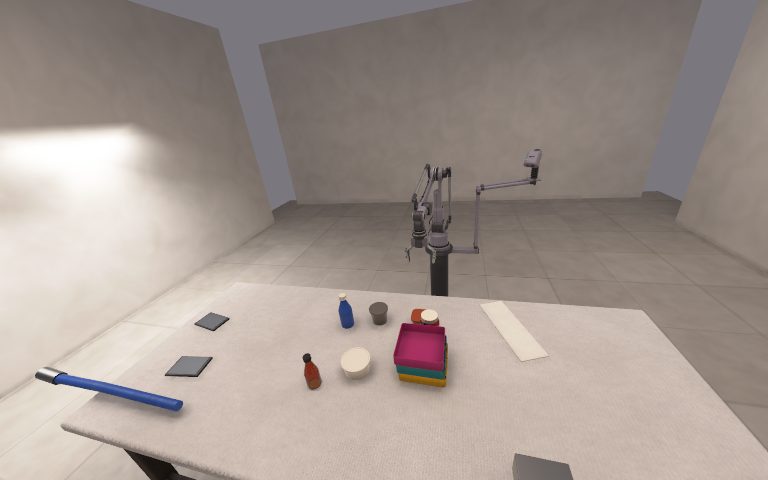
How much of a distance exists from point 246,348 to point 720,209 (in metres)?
4.679

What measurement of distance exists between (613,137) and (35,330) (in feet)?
23.365

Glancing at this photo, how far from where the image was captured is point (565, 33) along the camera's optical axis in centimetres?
381.8

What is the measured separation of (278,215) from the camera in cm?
554.0

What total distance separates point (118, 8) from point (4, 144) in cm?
176.7

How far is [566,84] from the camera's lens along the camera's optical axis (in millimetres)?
4060

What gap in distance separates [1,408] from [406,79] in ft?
18.585

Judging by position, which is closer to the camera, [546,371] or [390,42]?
[546,371]

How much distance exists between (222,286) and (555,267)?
12.446ft

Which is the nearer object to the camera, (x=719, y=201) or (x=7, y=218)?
(x=7, y=218)

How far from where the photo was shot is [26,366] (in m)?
2.204

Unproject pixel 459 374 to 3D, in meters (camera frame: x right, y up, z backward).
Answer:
(0.292, -0.521, -1.051)

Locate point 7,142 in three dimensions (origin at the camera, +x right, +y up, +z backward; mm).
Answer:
(-2903, 752, -2093)

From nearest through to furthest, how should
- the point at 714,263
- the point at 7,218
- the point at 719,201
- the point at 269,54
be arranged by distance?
the point at 7,218 < the point at 714,263 < the point at 719,201 < the point at 269,54

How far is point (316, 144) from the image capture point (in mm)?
5416

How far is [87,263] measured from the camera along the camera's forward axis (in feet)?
8.389

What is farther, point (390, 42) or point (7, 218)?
point (390, 42)

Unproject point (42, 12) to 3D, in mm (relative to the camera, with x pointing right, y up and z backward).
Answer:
(-2840, 1892, -2257)

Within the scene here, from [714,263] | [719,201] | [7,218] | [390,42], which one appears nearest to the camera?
[7,218]

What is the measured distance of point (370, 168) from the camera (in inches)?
211.06

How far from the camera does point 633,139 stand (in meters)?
4.151

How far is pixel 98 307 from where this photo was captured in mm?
2641

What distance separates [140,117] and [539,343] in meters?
4.173
